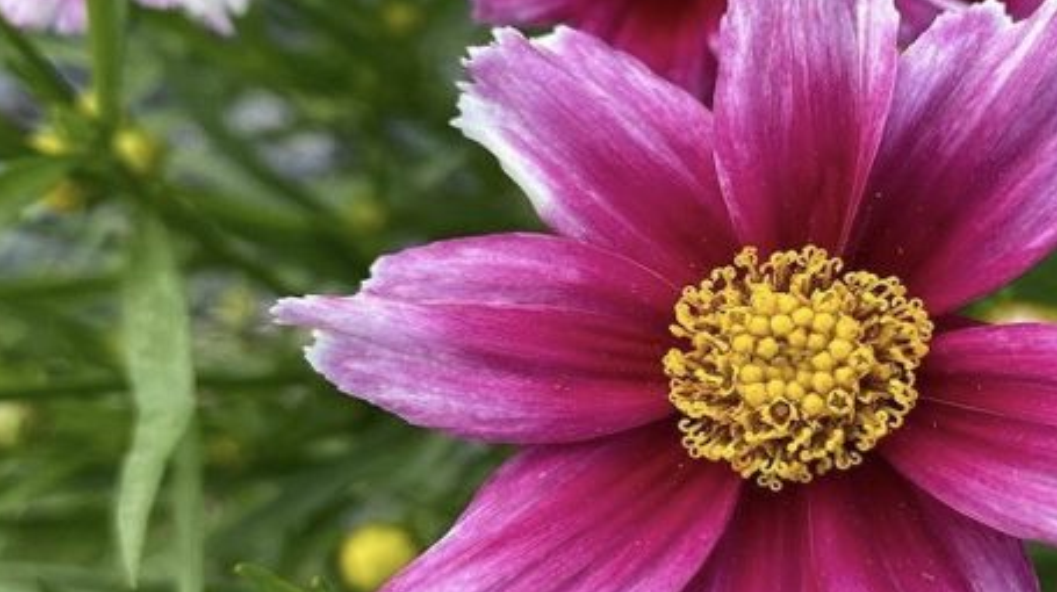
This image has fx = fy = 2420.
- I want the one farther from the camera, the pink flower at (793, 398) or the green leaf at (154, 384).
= green leaf
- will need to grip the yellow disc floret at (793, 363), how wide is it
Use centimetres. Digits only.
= 1.2
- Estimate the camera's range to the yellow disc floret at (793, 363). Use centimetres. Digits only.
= 11.7
